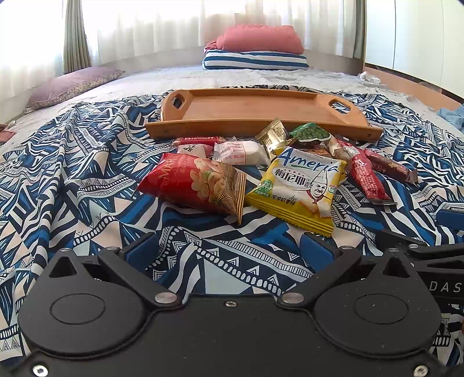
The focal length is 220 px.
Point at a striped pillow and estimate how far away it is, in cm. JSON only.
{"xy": [255, 60], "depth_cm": 111.8}
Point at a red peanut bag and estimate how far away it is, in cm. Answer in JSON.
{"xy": [194, 182], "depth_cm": 15.8}
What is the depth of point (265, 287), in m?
0.116
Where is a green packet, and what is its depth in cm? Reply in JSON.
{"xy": [310, 133], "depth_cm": 25.0}
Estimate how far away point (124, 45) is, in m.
1.269
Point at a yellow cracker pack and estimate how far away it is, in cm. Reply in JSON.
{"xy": [301, 185], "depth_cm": 17.7}
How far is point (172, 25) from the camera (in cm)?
124.5
